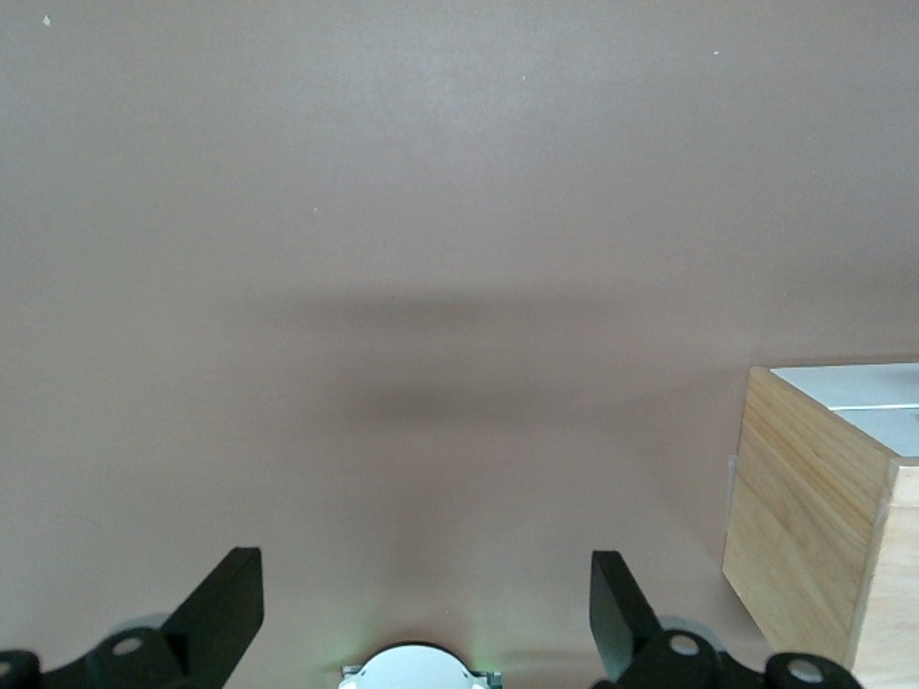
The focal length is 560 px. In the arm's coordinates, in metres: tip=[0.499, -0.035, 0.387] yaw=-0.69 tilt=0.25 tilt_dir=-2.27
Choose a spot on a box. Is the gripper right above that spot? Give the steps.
Box: pixel (819, 503)
Going straight down, the gripper lands at: (453, 277)
Error right in the image ≈ 0.302 m
Error up in the image ≈ -0.165 m
Image right, in the arm's axes = (cos(yaw), sin(yaw)) = (cos(-0.69), sin(-0.69)) = (0.771, -0.637)
Image up, in the arm's axes = (-sin(yaw), cos(yaw)) = (0.637, 0.771)
Move = error right × image right + error up × image up = 0.302 × (0.771, -0.637) + (-0.165) × (0.637, 0.771) = (0.128, -0.320) m
New position = tip + move = (0.499, -0.035) + (0.128, -0.320) = (0.627, -0.355) m
Distance to move = √(0.128² + (-0.320)²) = 0.345 m
Lined up (within 0.02 m)? 0.345 ≥ 0.02, so no
